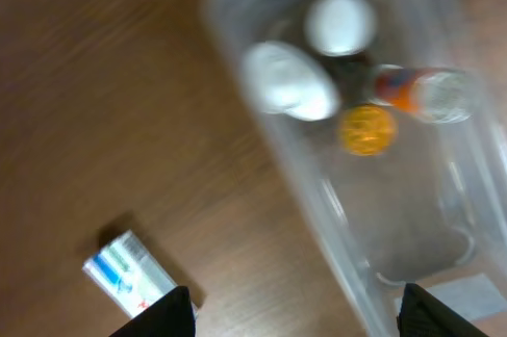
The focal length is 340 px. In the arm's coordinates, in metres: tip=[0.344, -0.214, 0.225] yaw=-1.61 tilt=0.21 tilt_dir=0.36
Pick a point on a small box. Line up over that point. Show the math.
Small box: pixel (127, 271)
Going straight down, the gripper lands at: (319, 155)
Gap right in the picture ~ -0.192 m
Gap up in the picture ~ -0.121 m
Picture right, in the arm's axes = (cos(yaw), sin(yaw)) = (cos(-1.61), sin(-1.61)) = (-0.039, -0.999)
Picture up, in the arm's axes = (-sin(yaw), cos(yaw)) = (0.999, -0.039)
Move = gap right * picture right + gap up * picture up = -0.192 * (-0.039, -0.999) + (-0.121) * (0.999, -0.039) = (-0.113, 0.197) m
Goal = tip + move = (0.344, -0.214) + (-0.113, 0.197) = (0.231, -0.017) m
Distance to move = sqrt((-0.113)**2 + 0.197**2) = 0.227 m
Lined up to begin with (within 0.02 m)? 0.227 >= 0.02, so no
